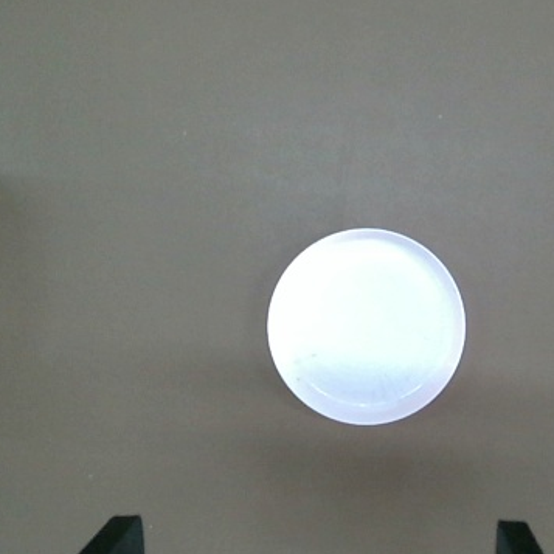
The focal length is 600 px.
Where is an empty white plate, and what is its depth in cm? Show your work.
Pixel: (365, 328)
Edges: (267, 326), (466, 326)
Size in pixels = 466 - 267 = 199 px
True size: about 18.6 cm
Depth = focal length * true size / size in pixels = 600 * 18.6 / 199 = 56.1 cm
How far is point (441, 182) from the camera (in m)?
0.56
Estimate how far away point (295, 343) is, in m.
0.57
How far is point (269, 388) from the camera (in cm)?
58.5
